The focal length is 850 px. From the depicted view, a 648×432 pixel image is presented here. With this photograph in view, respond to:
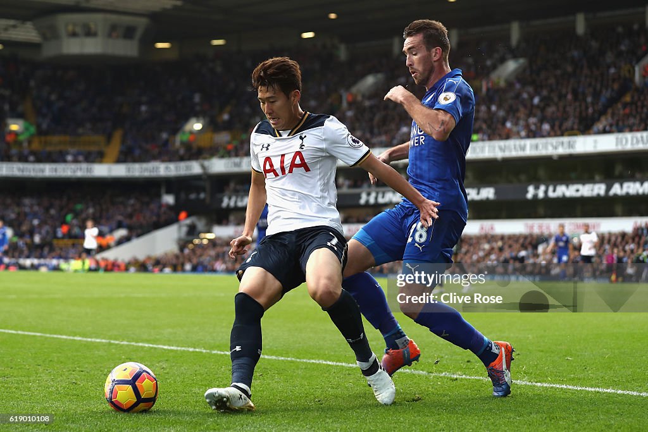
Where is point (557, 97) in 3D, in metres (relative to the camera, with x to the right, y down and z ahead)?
(9.75, -4.96, 35.34)

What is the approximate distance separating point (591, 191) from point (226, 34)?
25.3 meters

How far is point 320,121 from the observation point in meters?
5.03

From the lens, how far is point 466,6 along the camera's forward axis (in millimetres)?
39562

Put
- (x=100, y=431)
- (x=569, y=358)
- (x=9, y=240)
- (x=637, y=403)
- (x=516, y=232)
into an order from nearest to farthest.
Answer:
(x=100, y=431)
(x=637, y=403)
(x=569, y=358)
(x=516, y=232)
(x=9, y=240)

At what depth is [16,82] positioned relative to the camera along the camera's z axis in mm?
50719

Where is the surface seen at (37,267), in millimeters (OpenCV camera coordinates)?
(-13803, 2496, 40781)

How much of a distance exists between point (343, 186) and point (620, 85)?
13.8 metres

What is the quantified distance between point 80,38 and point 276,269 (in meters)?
45.2

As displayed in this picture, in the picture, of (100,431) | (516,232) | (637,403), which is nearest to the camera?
(100,431)

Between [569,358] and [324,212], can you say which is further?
[569,358]

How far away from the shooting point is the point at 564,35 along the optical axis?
38125 mm

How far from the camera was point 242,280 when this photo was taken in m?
4.96

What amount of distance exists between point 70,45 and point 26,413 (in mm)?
45788

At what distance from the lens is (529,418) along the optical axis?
14.4 feet

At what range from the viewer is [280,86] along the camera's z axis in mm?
4863

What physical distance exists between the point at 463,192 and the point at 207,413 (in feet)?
6.99

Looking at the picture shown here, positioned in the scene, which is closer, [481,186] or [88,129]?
[481,186]

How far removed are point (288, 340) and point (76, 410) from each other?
443 centimetres

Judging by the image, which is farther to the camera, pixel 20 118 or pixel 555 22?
pixel 20 118

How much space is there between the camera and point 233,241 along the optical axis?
5.11 m

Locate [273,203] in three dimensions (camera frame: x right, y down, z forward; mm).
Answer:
(-306, -72, 5094)

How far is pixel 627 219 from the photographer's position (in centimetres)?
3328
